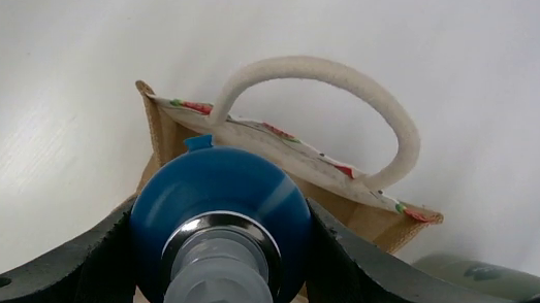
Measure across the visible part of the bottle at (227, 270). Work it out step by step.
Physical size ≈ 5.0 cm
Edges: (131, 235), (295, 295)
Size in pixels = √((295 − 131)² + (295 − 235)²) = 175 px
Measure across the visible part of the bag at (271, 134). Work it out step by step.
Physical size ≈ 16.5 cm
Edges: (145, 104), (410, 169)
Size in pixels = √((410 − 145)² + (169 − 104)²) = 273 px
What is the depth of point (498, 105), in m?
0.429
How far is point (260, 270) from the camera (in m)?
0.098
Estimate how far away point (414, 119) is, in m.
0.424
